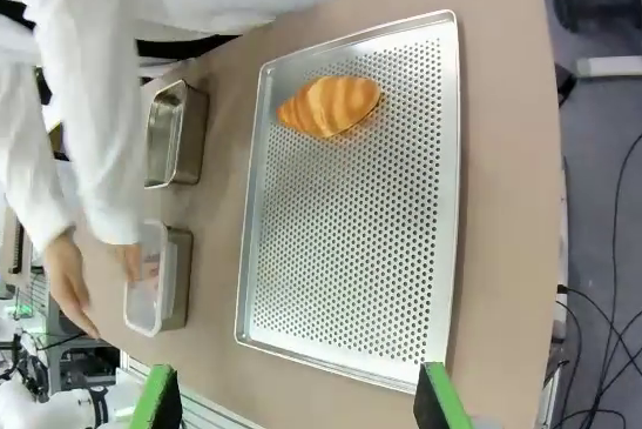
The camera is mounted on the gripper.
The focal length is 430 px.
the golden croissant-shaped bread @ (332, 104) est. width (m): 0.069
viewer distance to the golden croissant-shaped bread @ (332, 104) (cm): 45.6
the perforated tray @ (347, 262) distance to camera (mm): 478
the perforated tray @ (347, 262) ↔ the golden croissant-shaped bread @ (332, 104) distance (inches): 7.1
